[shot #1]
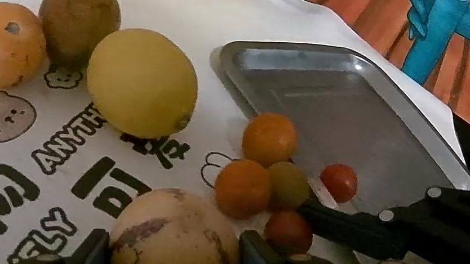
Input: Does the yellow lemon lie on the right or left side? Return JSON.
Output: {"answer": "left"}
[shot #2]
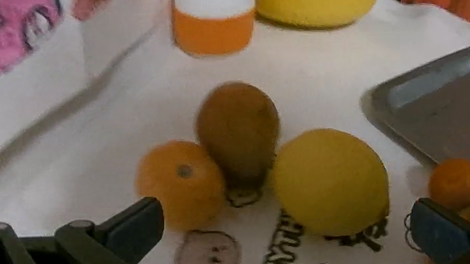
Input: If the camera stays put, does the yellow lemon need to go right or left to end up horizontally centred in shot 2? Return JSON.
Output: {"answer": "left"}
